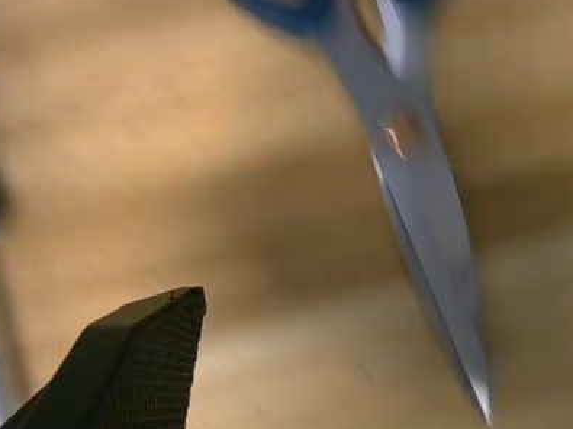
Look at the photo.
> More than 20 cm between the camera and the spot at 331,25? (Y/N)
N
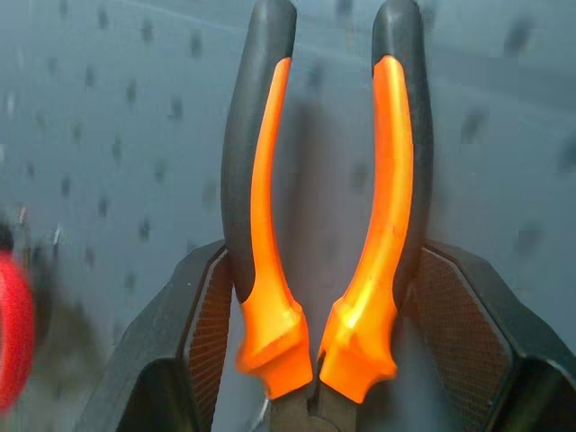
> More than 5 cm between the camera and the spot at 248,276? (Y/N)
Y
